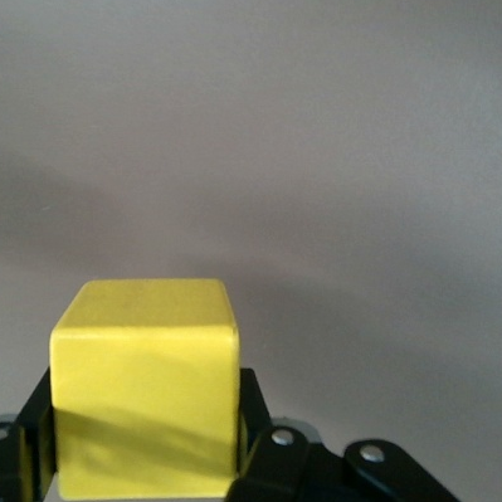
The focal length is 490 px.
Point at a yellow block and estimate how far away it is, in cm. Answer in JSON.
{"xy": [142, 350], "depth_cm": 13.4}
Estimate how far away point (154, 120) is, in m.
0.273
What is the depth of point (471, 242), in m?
0.274
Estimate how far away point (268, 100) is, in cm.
26.4
